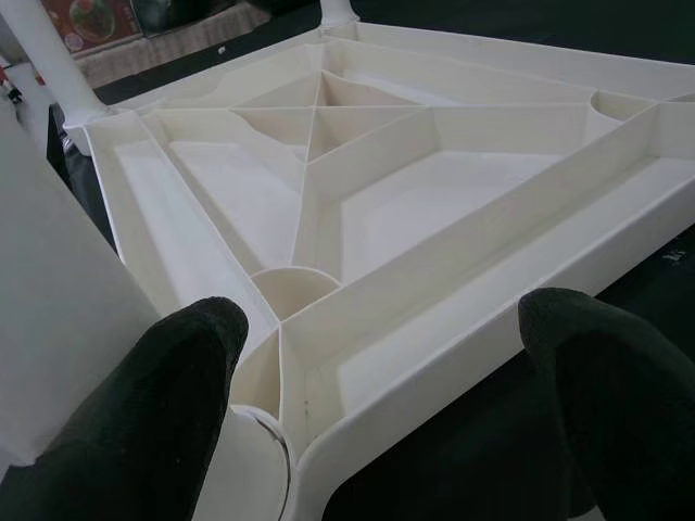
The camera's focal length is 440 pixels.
Question: camera to the spot at pixel (391,443) longer than camera to the spot at pixel (142,355)?
Answer: yep

Question: distance camera the spot at pixel (449,308)
Answer: The depth is 193 millimeters.

Question: how far apart the spot at pixel (168,330) and the spot at pixel (610,444)
Answer: It comes to 75 millimeters.

Question: Which is at a greater distance from the camera, the spot at pixel (436,116) or the spot at pixel (610,444)?
Answer: The spot at pixel (436,116) lies farther out.

Question: Which one is closer to the lens, the spot at pixel (424,139) or the spot at pixel (168,330), in this image?
Answer: The nearer one is the spot at pixel (168,330).

Question: Estimate the true distance between the spot at pixel (424,139) and the spot at pixel (436,116).
Answer: Best guess: 18 millimeters.

